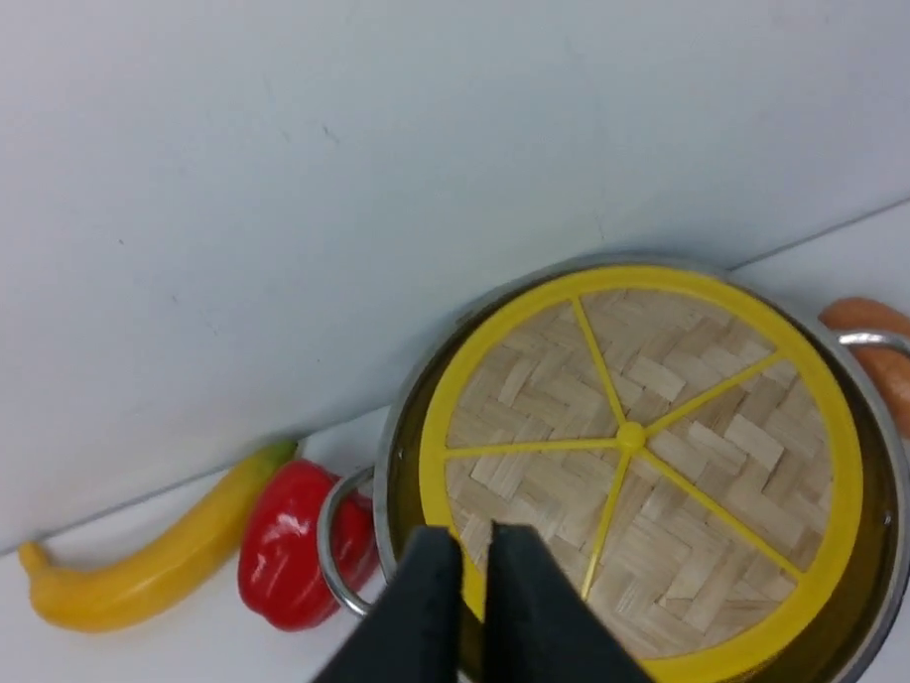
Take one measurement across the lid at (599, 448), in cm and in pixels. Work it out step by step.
Physical size ≈ 22.1 cm
Edge pixels: (437, 387), (853, 545)
Apparent size = sqrt((853 - 437)^2 + (545 - 387)^2) = 445 px
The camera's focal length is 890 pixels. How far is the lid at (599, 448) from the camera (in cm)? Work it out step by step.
Distance = focal length * physical size / apparent size = 890 * 22.1 / 445 = 44.2 cm
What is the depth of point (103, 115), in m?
0.342
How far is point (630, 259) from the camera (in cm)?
51.0
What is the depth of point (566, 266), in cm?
52.0
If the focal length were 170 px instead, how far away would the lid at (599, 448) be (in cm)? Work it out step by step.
Distance = focal length * physical size / apparent size = 170 * 22.1 / 445 = 8.4 cm
